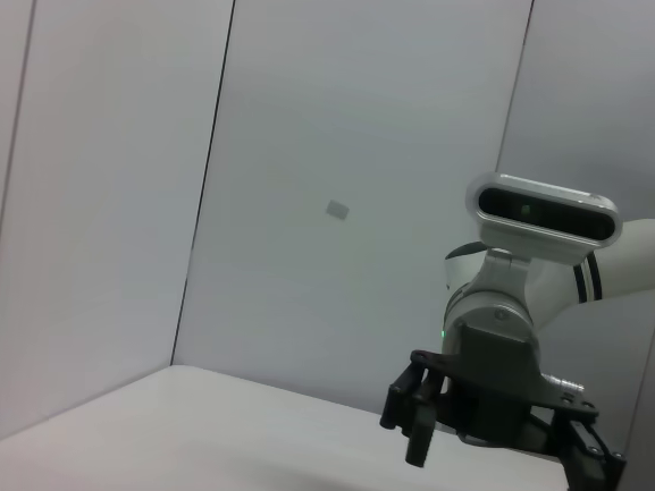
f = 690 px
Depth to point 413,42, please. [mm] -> 917 mm
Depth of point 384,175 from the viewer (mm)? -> 934 mm
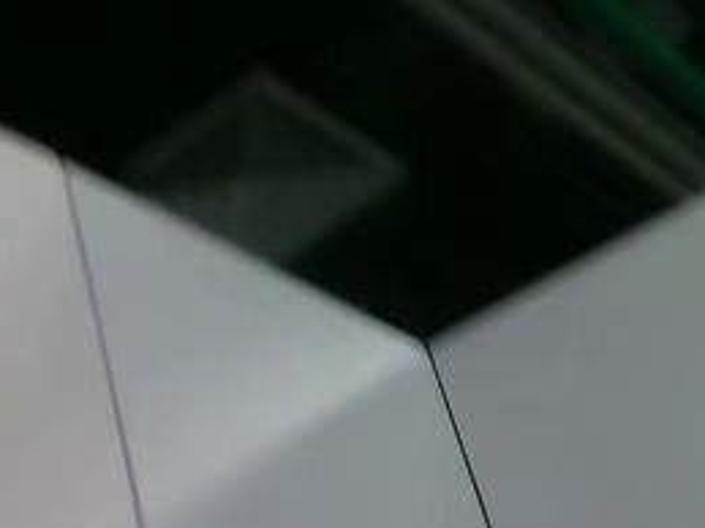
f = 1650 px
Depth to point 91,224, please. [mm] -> 993 mm
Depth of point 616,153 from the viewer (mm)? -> 2985 mm
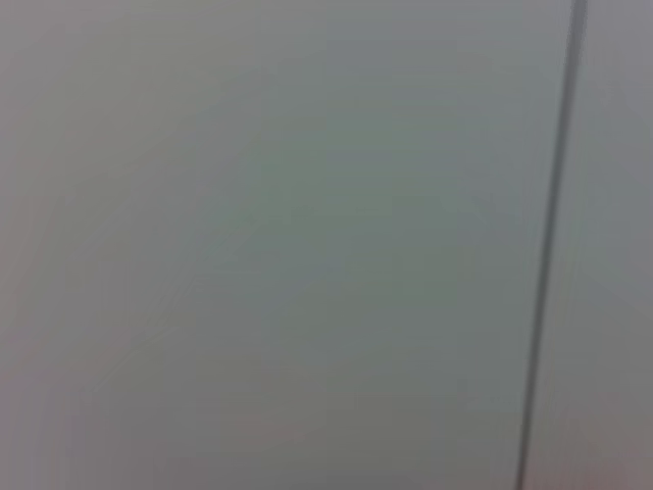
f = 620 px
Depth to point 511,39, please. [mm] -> 308 mm
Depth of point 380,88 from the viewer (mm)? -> 307 mm
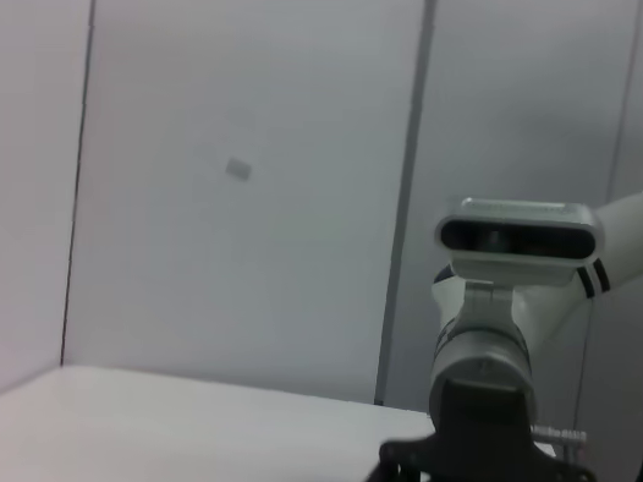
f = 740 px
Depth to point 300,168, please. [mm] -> 909 mm
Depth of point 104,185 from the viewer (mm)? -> 897 mm
